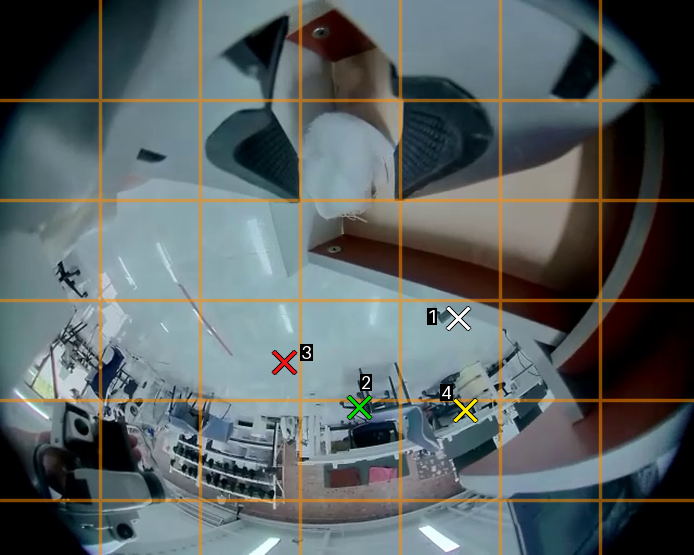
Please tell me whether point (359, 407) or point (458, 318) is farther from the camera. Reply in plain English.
Farther: point (359, 407)
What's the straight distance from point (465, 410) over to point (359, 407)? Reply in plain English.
approx 1.63 m
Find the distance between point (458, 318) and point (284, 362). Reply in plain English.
Estimated: 1.51 m.
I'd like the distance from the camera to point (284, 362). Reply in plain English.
Close to 1.27 m.
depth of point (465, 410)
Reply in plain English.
Around 1.72 m.
